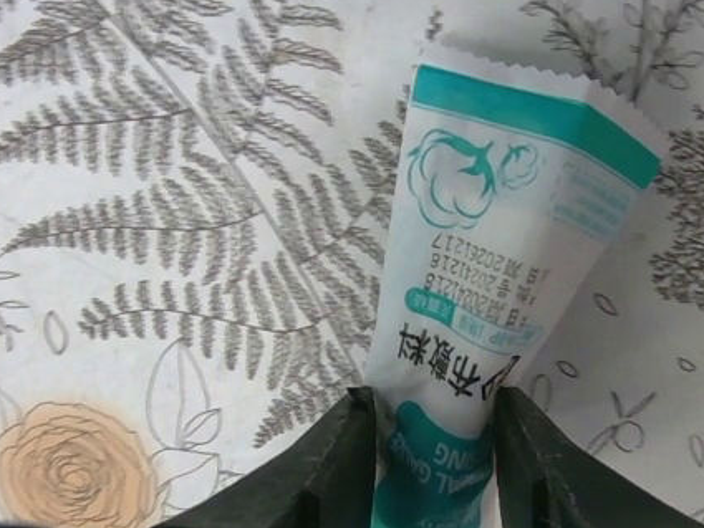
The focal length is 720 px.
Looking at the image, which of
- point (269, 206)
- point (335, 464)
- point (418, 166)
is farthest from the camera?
point (269, 206)

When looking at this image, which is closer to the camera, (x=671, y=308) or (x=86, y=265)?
(x=671, y=308)

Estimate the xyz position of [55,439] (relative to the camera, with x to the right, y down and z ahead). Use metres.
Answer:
(-0.067, 0.040, 0.169)

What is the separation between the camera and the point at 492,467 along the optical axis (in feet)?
0.442

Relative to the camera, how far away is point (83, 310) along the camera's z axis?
0.161m

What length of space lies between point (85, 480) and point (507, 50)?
5.21 inches

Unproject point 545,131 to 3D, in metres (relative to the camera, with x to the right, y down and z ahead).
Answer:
(0.032, -0.022, 0.116)

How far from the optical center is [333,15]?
5.53 inches

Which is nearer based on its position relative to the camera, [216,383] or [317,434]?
[317,434]

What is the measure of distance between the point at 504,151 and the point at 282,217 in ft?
0.165

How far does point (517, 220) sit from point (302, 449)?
0.051 m

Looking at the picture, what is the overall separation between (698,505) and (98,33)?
0.157 meters

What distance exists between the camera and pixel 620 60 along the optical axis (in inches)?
5.21

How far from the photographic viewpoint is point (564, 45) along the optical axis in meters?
0.134

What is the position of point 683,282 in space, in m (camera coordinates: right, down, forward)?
(0.066, 0.003, 0.137)

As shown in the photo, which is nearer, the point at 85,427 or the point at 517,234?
the point at 517,234

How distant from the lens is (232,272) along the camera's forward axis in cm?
15.4

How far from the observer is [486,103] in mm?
120

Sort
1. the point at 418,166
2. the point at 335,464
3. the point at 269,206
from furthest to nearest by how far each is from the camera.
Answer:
1. the point at 269,206
2. the point at 418,166
3. the point at 335,464

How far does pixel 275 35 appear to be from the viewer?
0.470 feet

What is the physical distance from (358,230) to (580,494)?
77 millimetres

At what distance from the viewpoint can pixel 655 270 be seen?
137 mm

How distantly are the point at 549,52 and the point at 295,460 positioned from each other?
88 mm
